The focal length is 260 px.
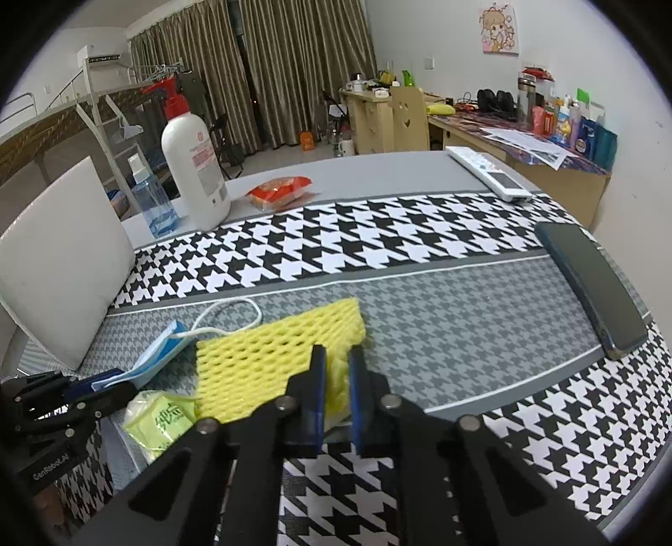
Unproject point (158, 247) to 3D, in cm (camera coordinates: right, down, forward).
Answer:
(-23.8, -5.2, 28.3)

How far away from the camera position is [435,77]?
135.9 cm

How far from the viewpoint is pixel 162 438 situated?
88 mm

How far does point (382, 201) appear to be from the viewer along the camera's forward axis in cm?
27.3

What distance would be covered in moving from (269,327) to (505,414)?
151 mm

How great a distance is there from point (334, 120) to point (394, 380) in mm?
3100

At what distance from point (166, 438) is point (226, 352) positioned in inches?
2.71

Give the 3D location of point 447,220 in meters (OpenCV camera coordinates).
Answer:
(0.111, -0.066, 0.236)

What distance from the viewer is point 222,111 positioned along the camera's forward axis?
8.855 ft

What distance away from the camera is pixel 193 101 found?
2.275 metres

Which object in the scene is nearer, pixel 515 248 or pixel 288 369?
pixel 288 369

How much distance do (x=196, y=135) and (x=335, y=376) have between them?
27.7cm

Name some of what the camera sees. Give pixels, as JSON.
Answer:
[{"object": "yellow foam net", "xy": [273, 357]}]

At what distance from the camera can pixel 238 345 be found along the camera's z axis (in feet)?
0.493

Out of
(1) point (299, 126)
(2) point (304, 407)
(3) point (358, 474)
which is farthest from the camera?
(1) point (299, 126)

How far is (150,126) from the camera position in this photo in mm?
2517

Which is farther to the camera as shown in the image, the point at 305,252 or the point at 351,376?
the point at 305,252

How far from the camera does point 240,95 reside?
2.600 m
